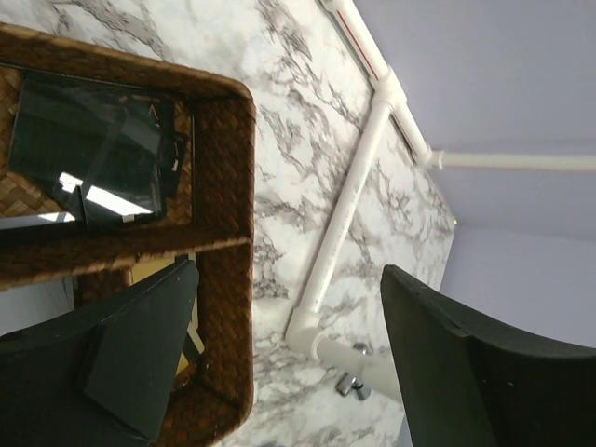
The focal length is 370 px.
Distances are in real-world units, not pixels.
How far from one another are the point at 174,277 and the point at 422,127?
1.863ft

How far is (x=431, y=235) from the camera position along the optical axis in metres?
0.79

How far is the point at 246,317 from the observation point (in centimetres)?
28.1

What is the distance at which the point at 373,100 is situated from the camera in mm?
510

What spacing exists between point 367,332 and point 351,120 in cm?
34.9

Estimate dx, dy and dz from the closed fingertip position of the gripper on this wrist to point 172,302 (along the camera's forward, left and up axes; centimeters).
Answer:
(-2.6, 3.7, -0.6)

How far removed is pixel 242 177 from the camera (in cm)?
26.6

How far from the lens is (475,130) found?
0.56 m

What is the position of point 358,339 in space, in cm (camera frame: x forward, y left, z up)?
(59.5, -9.4, -18.2)

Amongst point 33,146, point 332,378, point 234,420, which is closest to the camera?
point 33,146

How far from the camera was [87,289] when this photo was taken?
23.9cm

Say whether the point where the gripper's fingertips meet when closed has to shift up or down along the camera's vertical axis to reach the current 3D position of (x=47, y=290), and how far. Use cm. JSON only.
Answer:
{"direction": "down", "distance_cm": 2.1}

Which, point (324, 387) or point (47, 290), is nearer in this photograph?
point (47, 290)

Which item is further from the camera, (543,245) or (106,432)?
(543,245)

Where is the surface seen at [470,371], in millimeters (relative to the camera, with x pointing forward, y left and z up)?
(70, -33, -28)

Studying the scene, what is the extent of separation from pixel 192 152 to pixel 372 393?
0.56 meters

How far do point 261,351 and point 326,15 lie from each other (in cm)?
39.3

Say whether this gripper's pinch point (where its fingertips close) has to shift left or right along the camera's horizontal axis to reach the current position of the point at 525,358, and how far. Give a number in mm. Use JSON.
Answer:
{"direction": "right", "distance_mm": 41}

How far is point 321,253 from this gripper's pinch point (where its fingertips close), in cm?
30.7

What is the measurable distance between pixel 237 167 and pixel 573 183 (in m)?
0.59

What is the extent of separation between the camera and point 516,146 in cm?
55.9

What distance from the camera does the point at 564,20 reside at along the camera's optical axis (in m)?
0.34

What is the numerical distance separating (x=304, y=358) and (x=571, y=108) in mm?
462

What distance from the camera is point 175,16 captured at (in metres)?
0.28

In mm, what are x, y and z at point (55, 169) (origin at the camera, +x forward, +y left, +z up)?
(227, 154, 37)

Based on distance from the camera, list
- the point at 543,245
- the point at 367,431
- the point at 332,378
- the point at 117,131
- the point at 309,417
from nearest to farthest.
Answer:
the point at 117,131, the point at 309,417, the point at 332,378, the point at 367,431, the point at 543,245

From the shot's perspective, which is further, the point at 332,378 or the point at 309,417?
the point at 332,378
